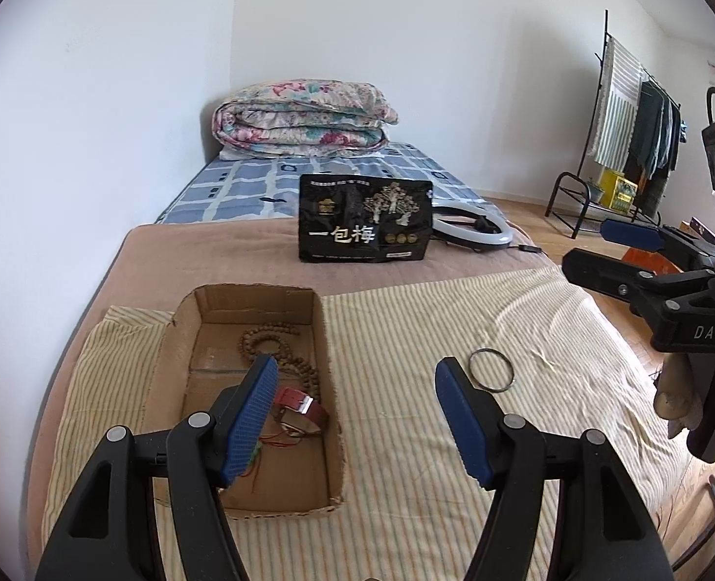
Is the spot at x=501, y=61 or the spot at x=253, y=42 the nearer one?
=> the spot at x=253, y=42
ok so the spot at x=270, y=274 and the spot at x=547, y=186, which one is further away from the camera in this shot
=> the spot at x=547, y=186
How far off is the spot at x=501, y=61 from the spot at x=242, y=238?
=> roughly 1.90 m
